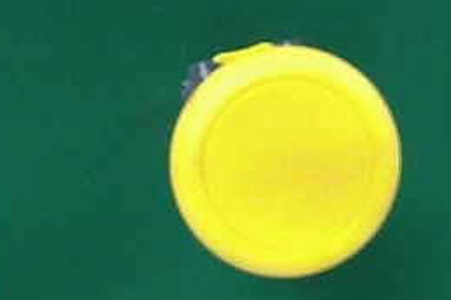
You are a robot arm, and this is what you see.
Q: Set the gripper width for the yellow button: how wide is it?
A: The yellow button: about 2 inches.
